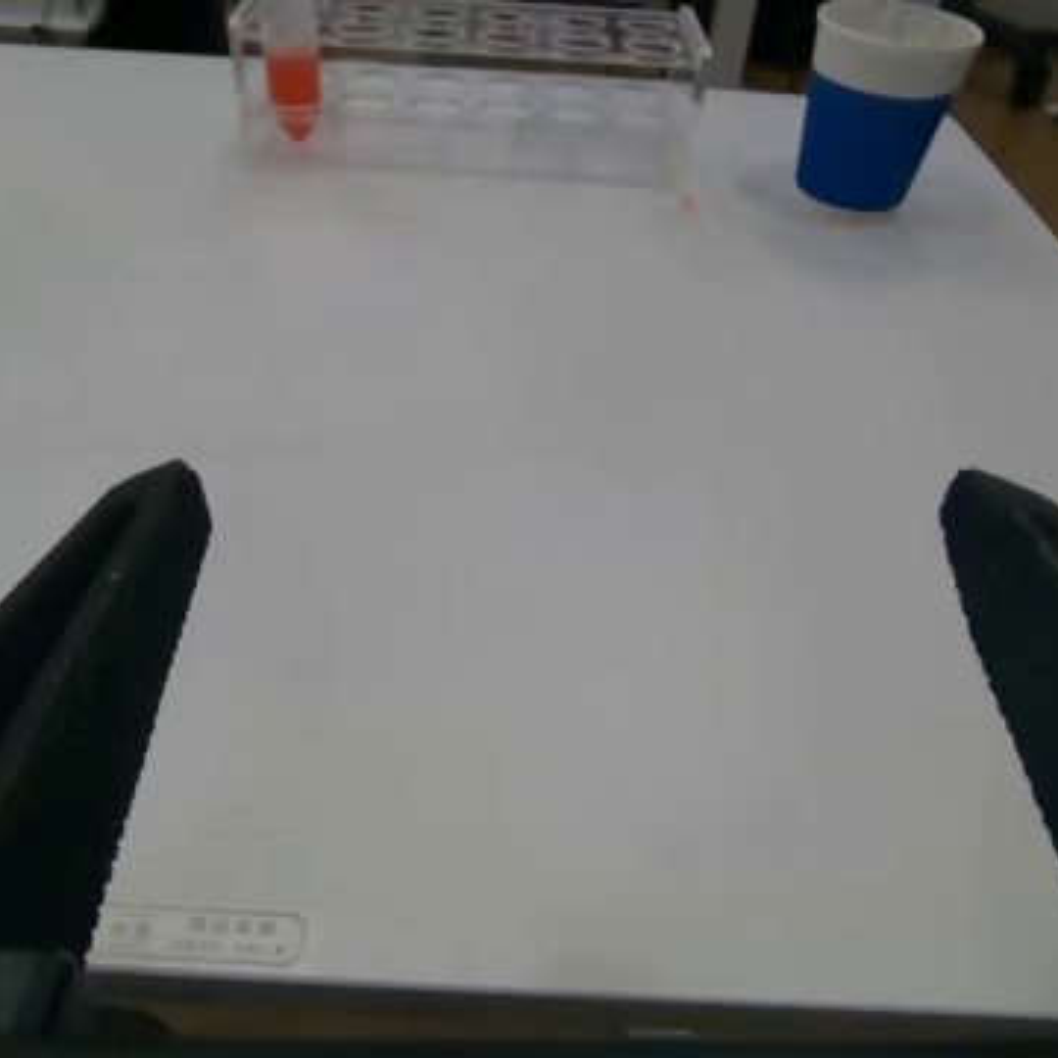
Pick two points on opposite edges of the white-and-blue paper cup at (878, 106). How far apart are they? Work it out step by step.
Actual size ≈ 6.3 cm
Opposite edges: (810, 98), (941, 115)
Size in pixels = sqrt((941 - 810)^2 + (115 - 98)^2) = 132 px
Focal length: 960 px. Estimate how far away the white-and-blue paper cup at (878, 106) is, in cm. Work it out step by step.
Depth = focal length * actual size / size in pixels = 960 * 6.3 / 132 = 45.8 cm
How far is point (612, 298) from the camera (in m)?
0.433
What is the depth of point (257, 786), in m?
0.246
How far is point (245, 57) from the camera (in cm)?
50.6
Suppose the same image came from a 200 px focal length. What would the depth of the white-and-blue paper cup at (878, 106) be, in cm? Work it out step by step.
Depth = focal length * actual size / size in pixels = 200 * 6.3 / 132 = 9.5 cm
